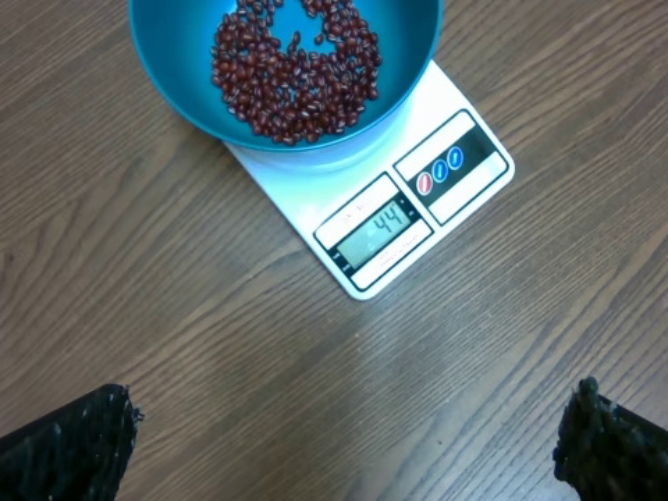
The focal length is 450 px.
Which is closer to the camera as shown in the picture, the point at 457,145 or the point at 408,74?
the point at 408,74

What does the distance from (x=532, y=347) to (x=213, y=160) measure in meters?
0.272

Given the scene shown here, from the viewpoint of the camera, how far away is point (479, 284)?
32.8 centimetres

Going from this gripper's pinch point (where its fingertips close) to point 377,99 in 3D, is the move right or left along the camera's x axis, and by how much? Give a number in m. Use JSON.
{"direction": "right", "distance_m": 0.026}

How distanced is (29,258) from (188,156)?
13.5cm

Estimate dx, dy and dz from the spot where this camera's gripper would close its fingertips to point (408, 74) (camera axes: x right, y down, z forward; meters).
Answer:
(0.040, -0.137, 0.168)

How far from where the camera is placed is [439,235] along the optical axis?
0.317 metres

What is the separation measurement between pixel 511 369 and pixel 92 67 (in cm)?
38.4

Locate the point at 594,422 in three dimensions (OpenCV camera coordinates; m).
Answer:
(0.050, 0.033, 0.083)

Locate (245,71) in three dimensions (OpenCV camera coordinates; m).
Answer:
(-0.057, -0.117, 0.297)

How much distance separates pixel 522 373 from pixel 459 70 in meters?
0.233

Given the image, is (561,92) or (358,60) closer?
(358,60)

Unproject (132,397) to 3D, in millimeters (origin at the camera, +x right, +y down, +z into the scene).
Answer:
(-142, 104, 326)

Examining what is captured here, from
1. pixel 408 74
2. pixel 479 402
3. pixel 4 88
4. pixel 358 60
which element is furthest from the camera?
pixel 4 88

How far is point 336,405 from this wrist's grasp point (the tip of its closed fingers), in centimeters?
24.1

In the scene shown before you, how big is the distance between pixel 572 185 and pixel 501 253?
0.251 feet

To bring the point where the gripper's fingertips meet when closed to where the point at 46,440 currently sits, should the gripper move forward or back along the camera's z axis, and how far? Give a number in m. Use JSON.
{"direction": "back", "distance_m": 0.023}

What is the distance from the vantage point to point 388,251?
315mm

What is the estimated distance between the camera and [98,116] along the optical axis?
343 millimetres

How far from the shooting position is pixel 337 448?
32.1 cm

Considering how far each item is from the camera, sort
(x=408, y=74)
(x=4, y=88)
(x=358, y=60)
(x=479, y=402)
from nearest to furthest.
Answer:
1. (x=408, y=74)
2. (x=358, y=60)
3. (x=479, y=402)
4. (x=4, y=88)

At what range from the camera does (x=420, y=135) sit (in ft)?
1.034

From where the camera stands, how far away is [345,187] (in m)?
0.312

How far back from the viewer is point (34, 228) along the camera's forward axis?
337 millimetres

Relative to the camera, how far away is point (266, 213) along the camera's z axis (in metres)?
0.335

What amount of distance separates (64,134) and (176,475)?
26.1 cm

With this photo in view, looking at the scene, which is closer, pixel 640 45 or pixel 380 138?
pixel 380 138
